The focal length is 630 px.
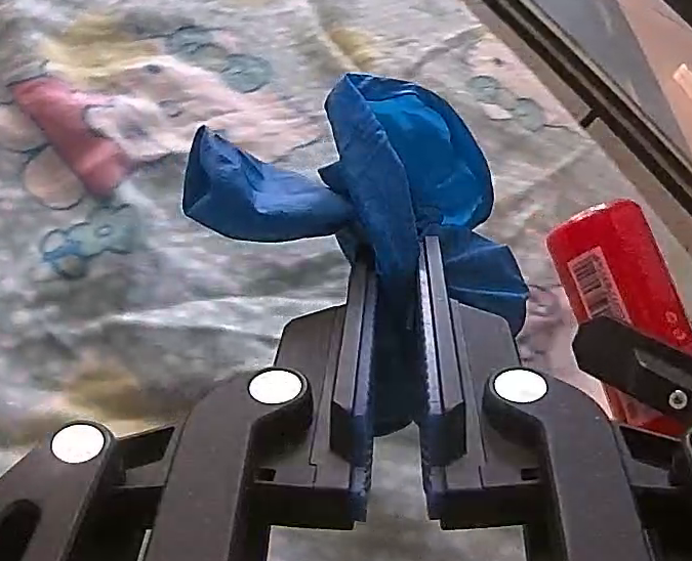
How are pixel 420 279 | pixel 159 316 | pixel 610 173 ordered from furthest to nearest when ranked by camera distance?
pixel 610 173 > pixel 159 316 > pixel 420 279

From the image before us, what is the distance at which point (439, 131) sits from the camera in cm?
12.6

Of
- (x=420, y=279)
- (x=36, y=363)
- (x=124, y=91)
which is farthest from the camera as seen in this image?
(x=124, y=91)

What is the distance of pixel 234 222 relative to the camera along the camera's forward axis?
0.113m

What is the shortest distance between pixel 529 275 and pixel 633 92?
27.26 inches

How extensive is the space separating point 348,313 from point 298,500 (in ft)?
0.112

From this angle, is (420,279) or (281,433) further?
(420,279)

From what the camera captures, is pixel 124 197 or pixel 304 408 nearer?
pixel 304 408

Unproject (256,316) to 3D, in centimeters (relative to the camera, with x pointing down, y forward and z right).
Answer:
(1.1, 17.6, -2.5)

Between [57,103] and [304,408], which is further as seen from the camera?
[57,103]

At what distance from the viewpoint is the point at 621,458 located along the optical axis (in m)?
0.069

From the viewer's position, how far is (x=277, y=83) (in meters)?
0.236

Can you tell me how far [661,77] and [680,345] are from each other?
89.5 centimetres

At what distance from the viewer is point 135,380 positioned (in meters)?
0.150

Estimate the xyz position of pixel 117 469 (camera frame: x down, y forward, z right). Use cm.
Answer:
(2.5, 7.4, -2.8)

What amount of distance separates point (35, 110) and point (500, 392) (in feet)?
0.527

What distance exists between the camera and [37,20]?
188mm

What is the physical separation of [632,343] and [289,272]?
102 mm

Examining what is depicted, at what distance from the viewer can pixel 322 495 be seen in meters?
0.074

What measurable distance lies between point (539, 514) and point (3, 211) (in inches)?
5.81

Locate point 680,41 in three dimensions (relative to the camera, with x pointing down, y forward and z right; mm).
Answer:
(-458, 1090, 685)

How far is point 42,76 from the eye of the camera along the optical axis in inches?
7.04

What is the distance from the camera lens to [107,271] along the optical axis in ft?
0.523
